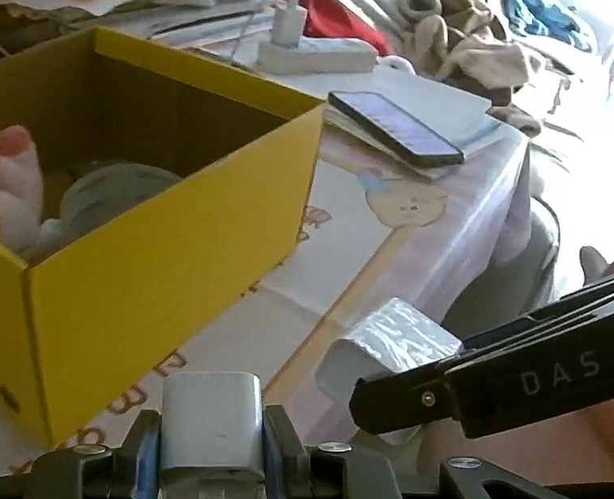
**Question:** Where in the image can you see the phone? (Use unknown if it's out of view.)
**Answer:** <397, 117>

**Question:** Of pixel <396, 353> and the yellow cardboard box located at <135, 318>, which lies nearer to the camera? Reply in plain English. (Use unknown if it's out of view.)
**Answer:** Pixel <396, 353>, I think.

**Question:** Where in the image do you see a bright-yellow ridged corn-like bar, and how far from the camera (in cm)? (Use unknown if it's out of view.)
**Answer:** unknown

